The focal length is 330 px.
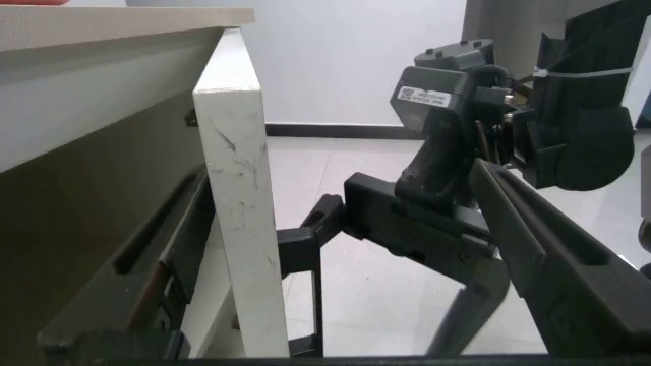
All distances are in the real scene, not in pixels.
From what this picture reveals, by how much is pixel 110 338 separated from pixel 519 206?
106 millimetres

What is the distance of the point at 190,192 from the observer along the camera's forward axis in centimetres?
10.6

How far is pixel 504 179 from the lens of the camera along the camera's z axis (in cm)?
11.0

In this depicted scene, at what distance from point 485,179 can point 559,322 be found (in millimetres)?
49

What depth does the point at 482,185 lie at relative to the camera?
117 mm

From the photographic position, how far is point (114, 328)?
0.064 metres

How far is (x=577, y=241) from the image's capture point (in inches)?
3.32

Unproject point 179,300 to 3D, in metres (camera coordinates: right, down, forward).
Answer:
(-0.038, 0.030, 0.088)

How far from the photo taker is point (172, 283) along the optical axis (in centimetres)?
8.3

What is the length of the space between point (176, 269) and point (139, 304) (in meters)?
0.015

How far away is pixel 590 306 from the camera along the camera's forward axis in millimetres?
71

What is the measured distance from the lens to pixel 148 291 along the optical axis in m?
0.073

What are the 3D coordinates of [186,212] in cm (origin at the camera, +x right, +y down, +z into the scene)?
(-3.9, 0.8, 9.6)

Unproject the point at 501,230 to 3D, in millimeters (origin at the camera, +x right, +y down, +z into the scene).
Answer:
(56, 14, 103)

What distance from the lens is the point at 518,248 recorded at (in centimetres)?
9.4

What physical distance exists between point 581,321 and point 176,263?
0.096 meters

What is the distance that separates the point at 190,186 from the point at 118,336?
5.4 centimetres
